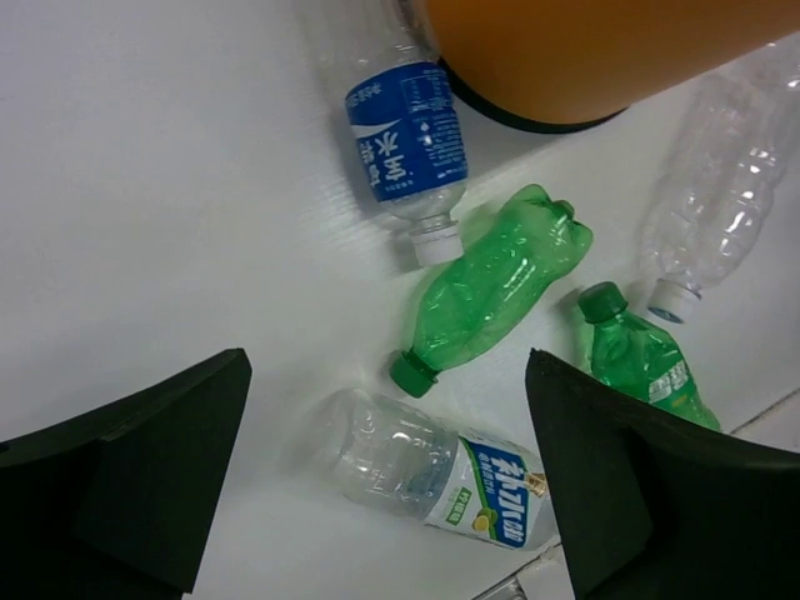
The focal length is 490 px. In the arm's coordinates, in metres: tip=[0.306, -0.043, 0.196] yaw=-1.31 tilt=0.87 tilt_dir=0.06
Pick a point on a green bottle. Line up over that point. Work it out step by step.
Green bottle: at (479, 299)
Spot straight below the gripper: (332, 323)
Error right in the picture ≈ 0.093 m
Error up in the picture ≈ 0.016 m
Picture right, in the arm's axes = (cos(yaw), sin(yaw)) = (cos(-1.31), sin(-1.31)) = (0.258, -0.966)
Picture up, in the arm's axes = (-sin(yaw), cos(yaw)) = (0.966, 0.258)
Move = error right × picture right + error up × picture up = 0.093 × (0.258, -0.966) + 0.016 × (0.966, 0.258) = (0.039, -0.086) m
Goal = tip + move = (0.306, -0.043) + (0.039, -0.086) = (0.345, -0.129) m
Length of the move = √(0.039² + (-0.086)²) = 0.094 m
Lined up already (within 0.02 m)? 0.094 ≥ 0.02, so no
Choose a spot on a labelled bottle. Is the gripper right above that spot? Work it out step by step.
Labelled bottle: at (398, 461)
Spot straight below the gripper: (332, 323)
Error right in the picture ≈ 0.034 m
Error up in the picture ≈ -0.082 m
Picture right, in the arm's axes = (cos(yaw), sin(yaw)) = (cos(-1.31), sin(-1.31)) = (0.258, -0.966)
Picture up, in the arm's axes = (-sin(yaw), cos(yaw)) = (0.966, 0.258)
Move = error right × picture right + error up × picture up = 0.034 × (0.258, -0.966) + (-0.082) × (0.966, 0.258) = (-0.070, -0.054) m
Goal = tip + move = (0.306, -0.043) + (-0.070, -0.054) = (0.236, -0.097) m
Length of the move = √((-0.070)² + (-0.054)²) = 0.088 m
Lined up (within 0.02 m)? 0.088 ≥ 0.02, so no
